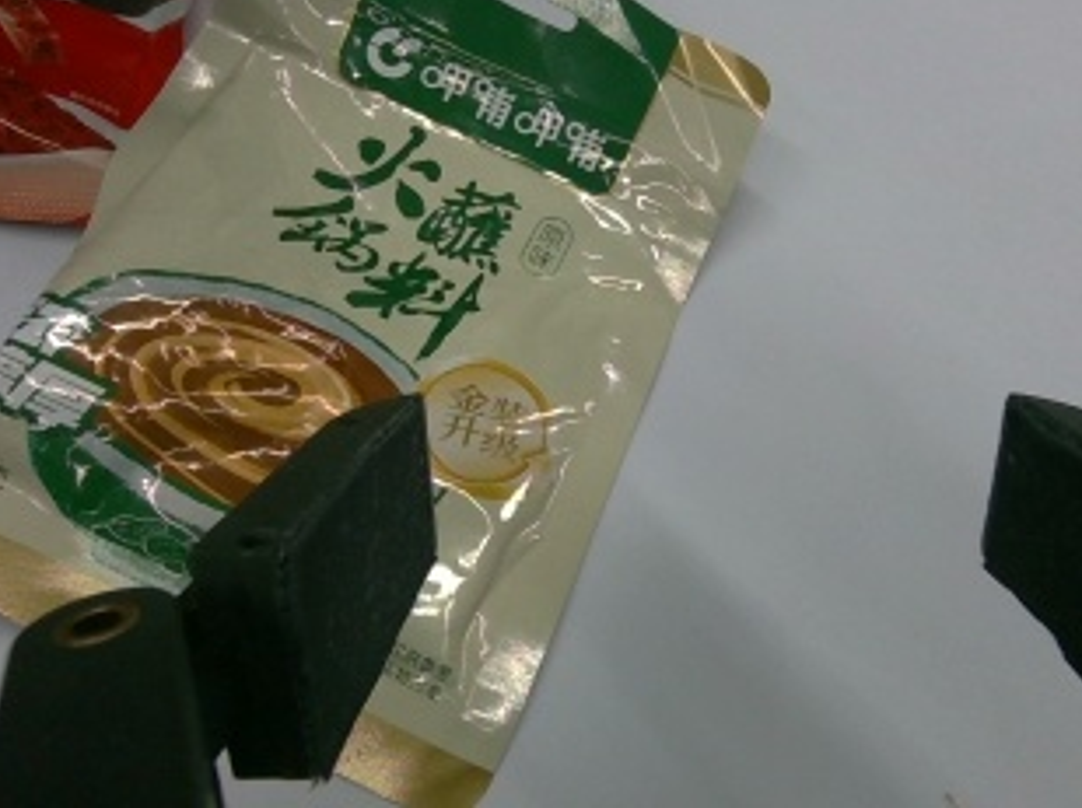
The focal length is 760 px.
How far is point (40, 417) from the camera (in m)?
0.121
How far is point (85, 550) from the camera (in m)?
0.122
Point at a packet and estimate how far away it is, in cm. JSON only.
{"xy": [421, 176], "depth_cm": 17.5}
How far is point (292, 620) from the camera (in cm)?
6.4
